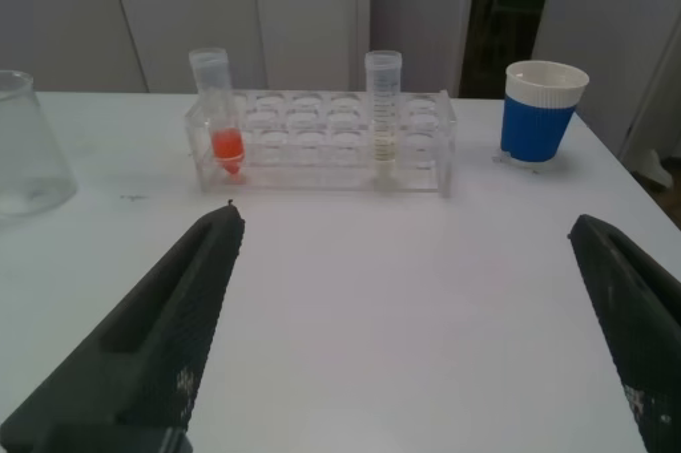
the cup seen at <528, 138> end-to-end length = 10.1 cm
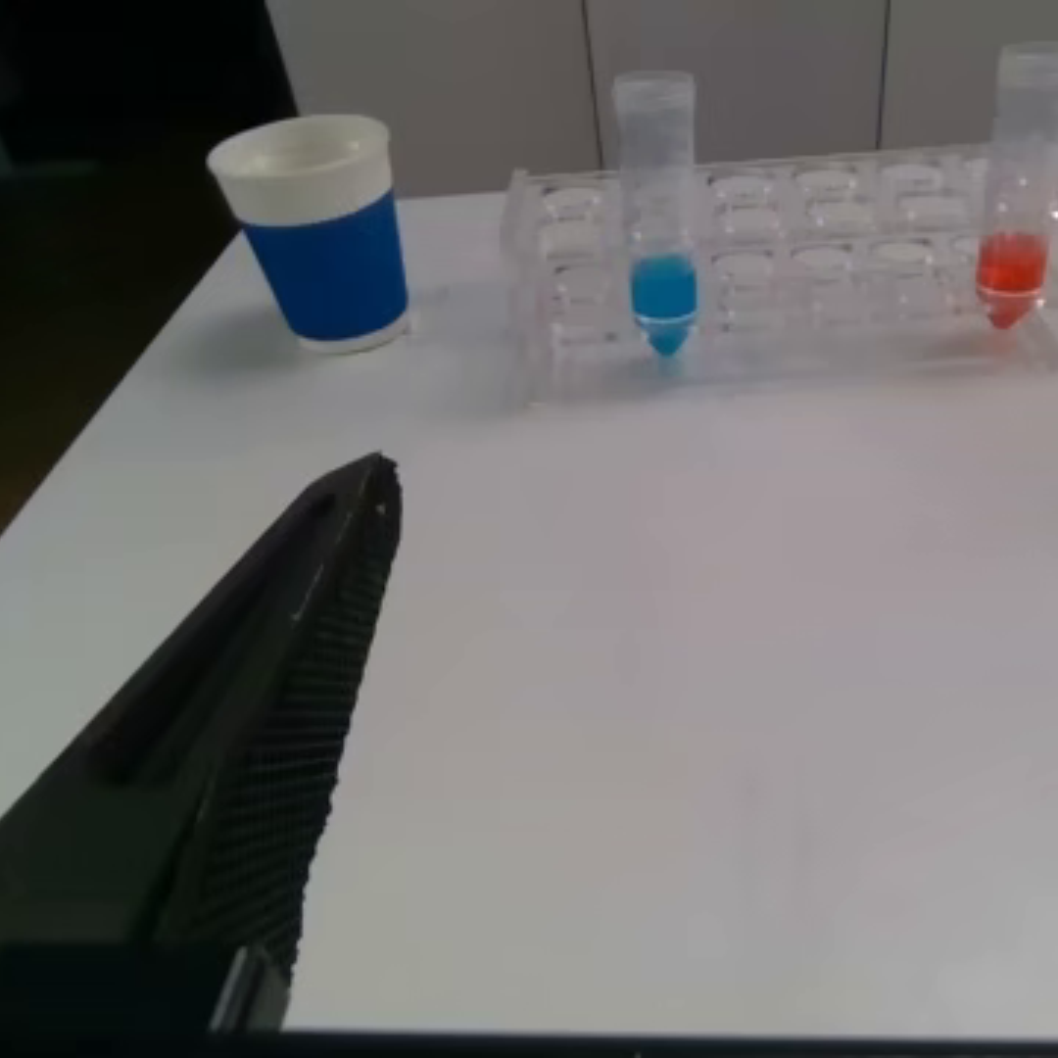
the blue-and-white paper cup end-to-end length = 10.9 cm
